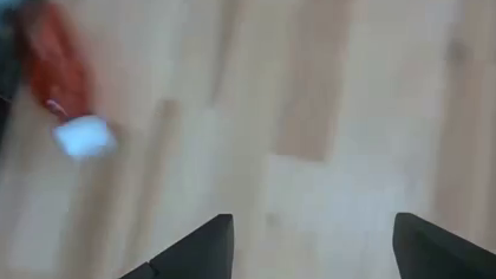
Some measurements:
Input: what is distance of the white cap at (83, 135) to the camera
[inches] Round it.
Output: 11 inches
